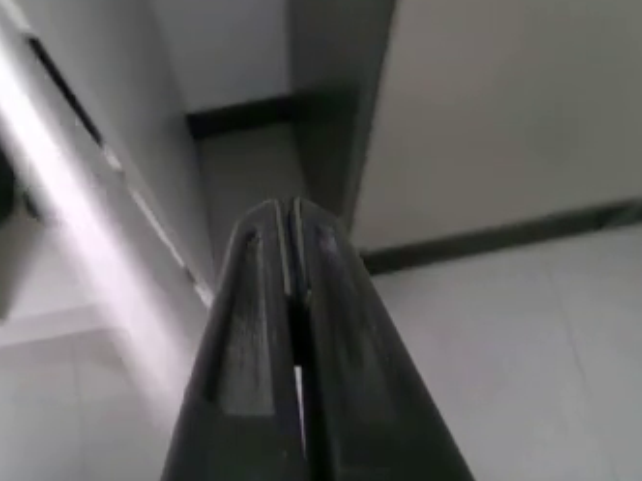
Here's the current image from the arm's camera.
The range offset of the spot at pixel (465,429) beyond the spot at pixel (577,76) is 45.5 cm.
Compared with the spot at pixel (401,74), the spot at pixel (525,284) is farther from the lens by 58.3 cm.
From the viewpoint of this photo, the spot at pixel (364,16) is 41.7 cm away.
